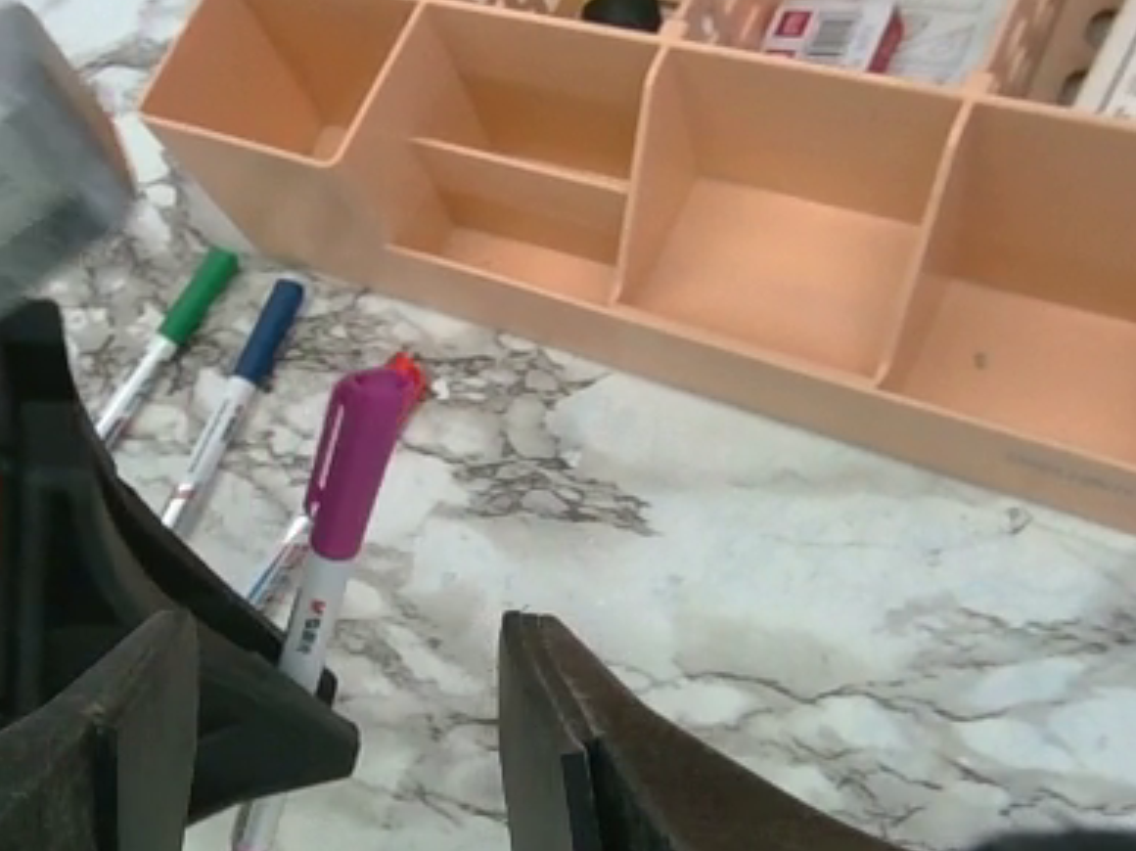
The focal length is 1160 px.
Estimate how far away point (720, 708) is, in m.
0.336
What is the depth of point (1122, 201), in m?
0.287
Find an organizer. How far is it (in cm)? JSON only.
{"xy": [987, 283], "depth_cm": 34.5}
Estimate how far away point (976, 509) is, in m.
0.330
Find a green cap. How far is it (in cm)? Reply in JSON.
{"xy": [215, 268], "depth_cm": 44.7}
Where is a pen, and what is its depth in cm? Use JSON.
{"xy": [368, 412], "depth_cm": 22.4}
